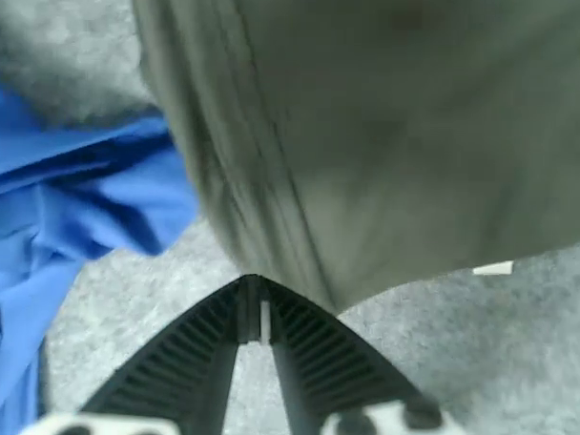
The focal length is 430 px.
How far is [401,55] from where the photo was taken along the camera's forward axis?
0.160m

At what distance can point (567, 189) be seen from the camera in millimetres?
181

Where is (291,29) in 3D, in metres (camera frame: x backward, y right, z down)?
(-0.158, 0.001, -0.069)

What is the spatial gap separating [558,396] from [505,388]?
1.14 inches

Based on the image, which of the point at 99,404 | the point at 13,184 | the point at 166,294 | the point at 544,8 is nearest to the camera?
the point at 99,404

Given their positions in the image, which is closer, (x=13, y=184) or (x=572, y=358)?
(x=13, y=184)

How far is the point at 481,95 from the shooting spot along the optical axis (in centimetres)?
16.6

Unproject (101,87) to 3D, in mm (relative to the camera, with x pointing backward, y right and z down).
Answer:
(-165, -72, -50)

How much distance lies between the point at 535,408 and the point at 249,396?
5.71 inches

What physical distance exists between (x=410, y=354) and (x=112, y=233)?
146 millimetres

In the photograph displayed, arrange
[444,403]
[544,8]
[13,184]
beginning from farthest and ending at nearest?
[444,403] > [544,8] > [13,184]

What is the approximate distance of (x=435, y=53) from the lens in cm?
16.0

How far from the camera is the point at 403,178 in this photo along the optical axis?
6.94 inches

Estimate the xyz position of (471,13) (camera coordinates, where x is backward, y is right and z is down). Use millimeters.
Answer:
(-157, 66, -74)

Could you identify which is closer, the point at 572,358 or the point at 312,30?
the point at 312,30

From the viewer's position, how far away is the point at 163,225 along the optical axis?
172 millimetres

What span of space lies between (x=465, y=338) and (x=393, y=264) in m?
0.054

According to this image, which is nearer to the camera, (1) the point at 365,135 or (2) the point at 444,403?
(1) the point at 365,135

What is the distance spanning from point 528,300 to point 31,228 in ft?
0.668

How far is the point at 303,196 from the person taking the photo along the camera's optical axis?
173 mm

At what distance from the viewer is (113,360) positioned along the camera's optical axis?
0.208 m

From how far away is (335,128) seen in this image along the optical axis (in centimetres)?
16.9

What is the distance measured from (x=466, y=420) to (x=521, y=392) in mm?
30
